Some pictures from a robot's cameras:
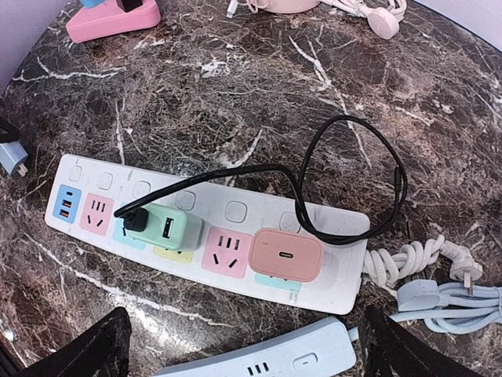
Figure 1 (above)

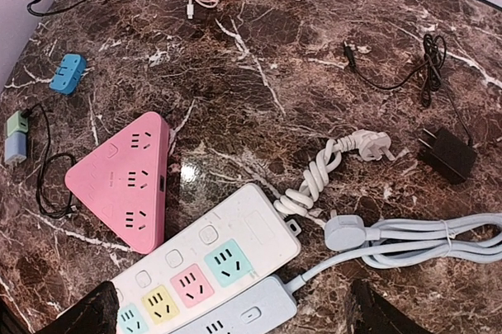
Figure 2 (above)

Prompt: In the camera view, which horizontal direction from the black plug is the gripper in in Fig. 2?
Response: left

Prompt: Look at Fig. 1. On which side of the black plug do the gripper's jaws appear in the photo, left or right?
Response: right

